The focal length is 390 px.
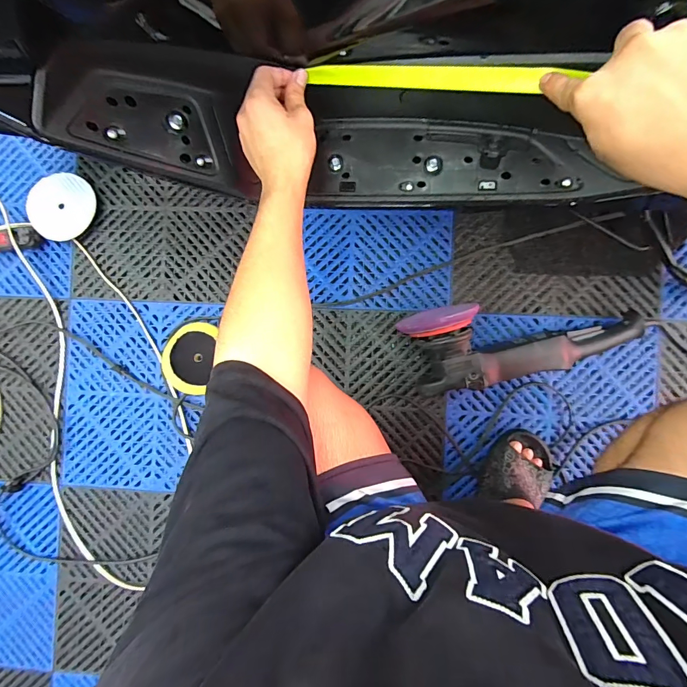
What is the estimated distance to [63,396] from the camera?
81.4 cm

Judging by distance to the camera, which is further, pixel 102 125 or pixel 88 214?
pixel 88 214

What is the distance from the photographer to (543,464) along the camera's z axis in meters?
0.753

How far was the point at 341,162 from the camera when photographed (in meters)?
0.523

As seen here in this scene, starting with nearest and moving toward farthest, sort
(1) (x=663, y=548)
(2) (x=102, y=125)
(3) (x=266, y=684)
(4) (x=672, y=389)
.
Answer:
(3) (x=266, y=684) → (2) (x=102, y=125) → (1) (x=663, y=548) → (4) (x=672, y=389)

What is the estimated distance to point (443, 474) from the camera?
79.2 cm

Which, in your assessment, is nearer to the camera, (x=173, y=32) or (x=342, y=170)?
(x=173, y=32)

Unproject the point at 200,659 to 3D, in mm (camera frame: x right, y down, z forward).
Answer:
(-64, 141, 170)

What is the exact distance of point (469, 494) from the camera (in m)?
0.788

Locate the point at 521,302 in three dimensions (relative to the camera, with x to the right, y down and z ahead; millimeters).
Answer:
(354, -82, 795)

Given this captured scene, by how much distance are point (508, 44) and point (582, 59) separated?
0.564 ft

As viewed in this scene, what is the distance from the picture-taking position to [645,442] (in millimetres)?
480

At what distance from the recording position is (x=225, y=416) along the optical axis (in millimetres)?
293

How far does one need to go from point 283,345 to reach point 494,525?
245 millimetres

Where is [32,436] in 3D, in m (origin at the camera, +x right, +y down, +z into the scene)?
(-0.680, 0.203, 0.817)

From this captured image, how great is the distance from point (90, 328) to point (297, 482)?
2.431 feet

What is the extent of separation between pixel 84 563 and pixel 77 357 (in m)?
0.448

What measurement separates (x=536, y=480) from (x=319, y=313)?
20.42 inches

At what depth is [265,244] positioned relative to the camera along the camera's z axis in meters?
0.383

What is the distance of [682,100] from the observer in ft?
0.755

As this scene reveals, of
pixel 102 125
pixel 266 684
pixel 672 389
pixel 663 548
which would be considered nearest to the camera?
pixel 266 684

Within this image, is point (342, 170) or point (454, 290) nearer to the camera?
point (342, 170)

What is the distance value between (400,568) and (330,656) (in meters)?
0.075
